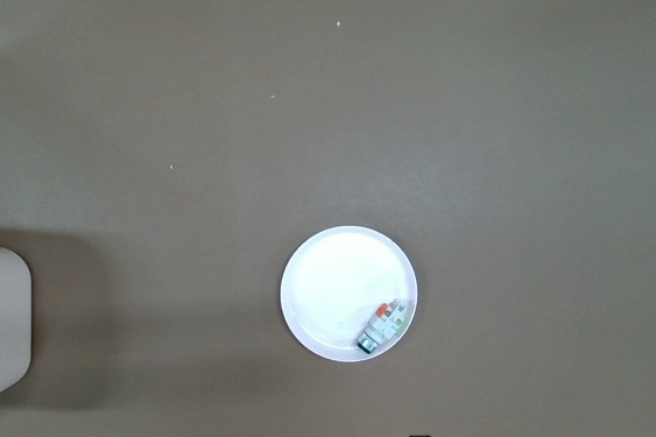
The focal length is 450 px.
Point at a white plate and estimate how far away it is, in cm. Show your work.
Pixel: (347, 270)
Edges: (281, 294), (416, 294)
Size in pixels = 416 - 281 = 135 px
True size: about 18.4 cm
Distance from the camera = focal length * true size / size in pixels = 450 * 18.4 / 135 = 61.3 cm
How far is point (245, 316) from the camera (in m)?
0.633
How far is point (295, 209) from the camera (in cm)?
61.8
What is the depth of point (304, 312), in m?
0.625
